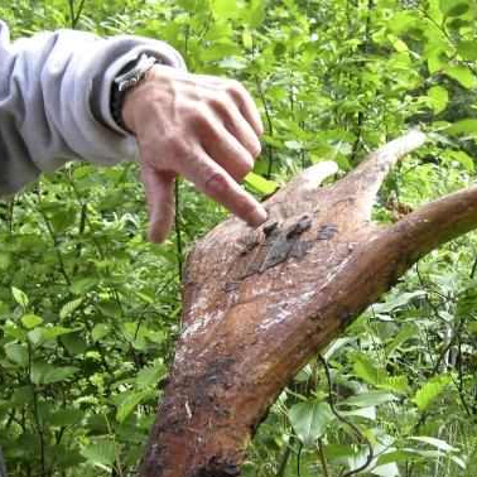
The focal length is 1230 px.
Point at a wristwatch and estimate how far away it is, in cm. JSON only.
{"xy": [126, 85], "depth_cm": 94.6}
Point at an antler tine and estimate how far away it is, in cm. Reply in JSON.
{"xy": [376, 172], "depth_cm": 86.7}
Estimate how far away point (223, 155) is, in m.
0.876
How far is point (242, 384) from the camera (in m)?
0.736
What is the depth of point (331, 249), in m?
0.791
